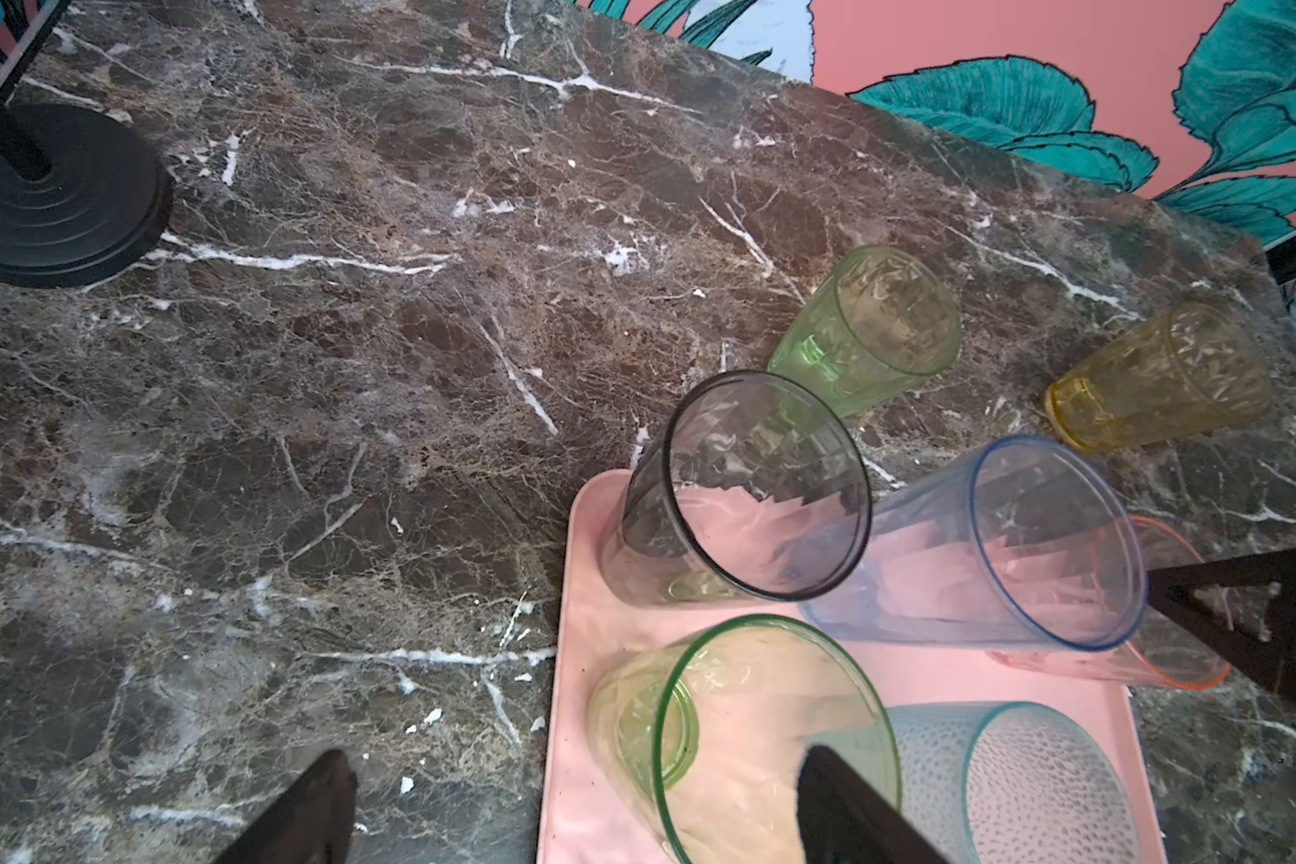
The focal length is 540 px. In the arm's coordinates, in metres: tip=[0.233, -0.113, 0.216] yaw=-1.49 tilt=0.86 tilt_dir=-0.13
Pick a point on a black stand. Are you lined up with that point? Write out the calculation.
Black stand: pixel (47, 189)
Where the gripper would land if lowered vertically: (471, 722)
Error right in the image ≈ -0.251 m
Error up in the image ≈ 0.260 m
Image right, in the arm's axes = (cos(yaw), sin(yaw)) = (cos(-1.49), sin(-1.49)) = (0.081, -0.997)
Image up, in the arm's axes = (-sin(yaw), cos(yaw)) = (0.997, 0.081)
Move = error right × image right + error up × image up = -0.251 × (0.081, -0.997) + 0.260 × (0.997, 0.081) = (0.239, 0.271) m
Goal = tip + move = (0.233, -0.113) + (0.239, 0.271) = (0.472, 0.158) m
Distance to move = √(0.239² + 0.271²) = 0.361 m
Lined up (within 0.02 m)? 0.361 ≥ 0.02, so no
